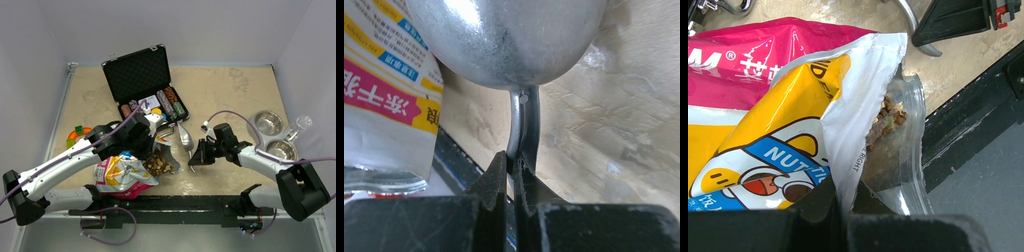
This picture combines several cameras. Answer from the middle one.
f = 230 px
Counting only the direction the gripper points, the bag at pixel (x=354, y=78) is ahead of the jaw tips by 50 millimeters.
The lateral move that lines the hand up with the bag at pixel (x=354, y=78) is 108 millimeters left.
